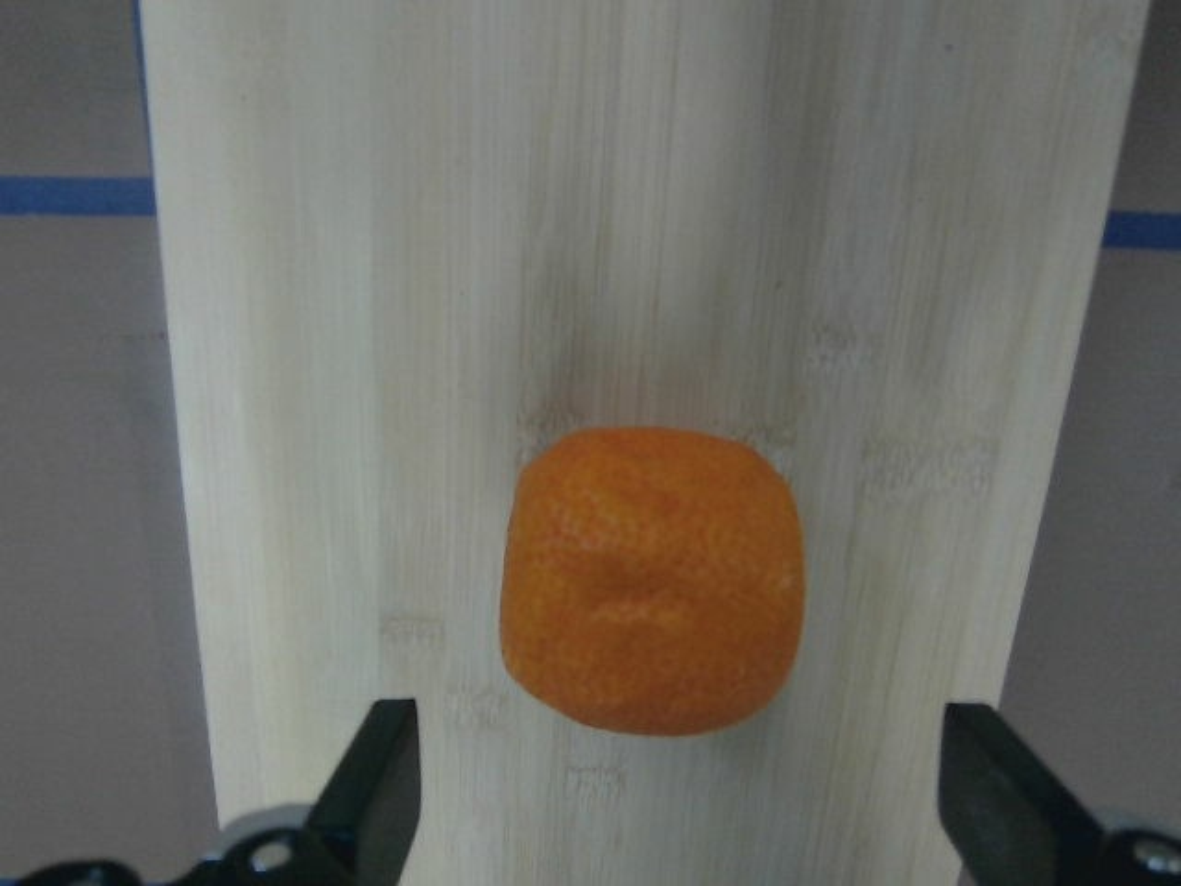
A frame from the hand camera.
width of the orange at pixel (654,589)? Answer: 6.5 centimeters.
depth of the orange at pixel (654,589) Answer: 17.7 centimeters.
